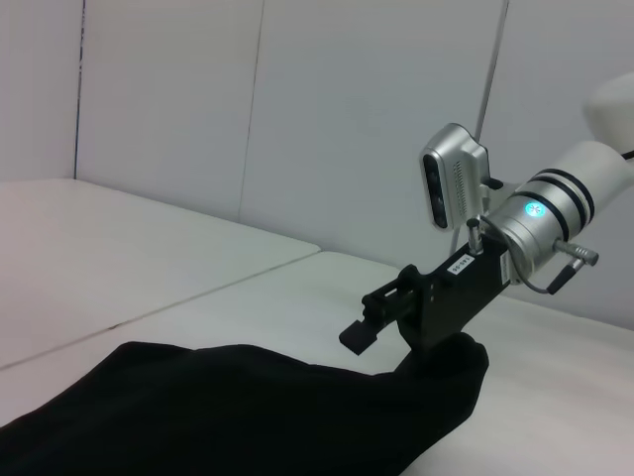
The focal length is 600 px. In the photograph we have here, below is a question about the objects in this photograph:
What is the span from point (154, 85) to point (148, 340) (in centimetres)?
64.1

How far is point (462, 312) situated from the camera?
448 millimetres

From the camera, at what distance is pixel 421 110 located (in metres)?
0.87

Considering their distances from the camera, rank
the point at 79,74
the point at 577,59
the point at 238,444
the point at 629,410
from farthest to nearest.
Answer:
the point at 79,74 → the point at 577,59 → the point at 629,410 → the point at 238,444

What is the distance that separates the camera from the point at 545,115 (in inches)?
31.37

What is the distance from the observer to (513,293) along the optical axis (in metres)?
0.86

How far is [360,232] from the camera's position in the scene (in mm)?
946

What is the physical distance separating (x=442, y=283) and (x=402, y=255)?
48.9 centimetres

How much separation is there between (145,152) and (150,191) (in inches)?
2.83

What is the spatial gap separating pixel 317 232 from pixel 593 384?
0.49 metres

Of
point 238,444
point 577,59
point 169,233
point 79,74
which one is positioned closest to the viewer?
point 238,444

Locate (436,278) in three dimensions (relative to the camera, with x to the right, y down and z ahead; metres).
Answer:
(0.091, 0.026, 0.434)

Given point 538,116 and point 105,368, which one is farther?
point 538,116

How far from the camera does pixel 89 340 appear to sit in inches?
20.98

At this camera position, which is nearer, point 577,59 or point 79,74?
point 577,59

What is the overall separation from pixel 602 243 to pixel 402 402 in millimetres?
482

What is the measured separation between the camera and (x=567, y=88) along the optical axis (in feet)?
2.56

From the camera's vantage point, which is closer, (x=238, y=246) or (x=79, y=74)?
(x=238, y=246)

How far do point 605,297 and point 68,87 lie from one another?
0.95m

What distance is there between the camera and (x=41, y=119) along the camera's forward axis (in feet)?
3.54

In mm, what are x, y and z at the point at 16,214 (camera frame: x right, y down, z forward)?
(-421, -39, 874)

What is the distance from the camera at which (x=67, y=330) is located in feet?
1.78

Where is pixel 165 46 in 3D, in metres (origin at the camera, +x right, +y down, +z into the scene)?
(-0.245, -0.334, 1.035)
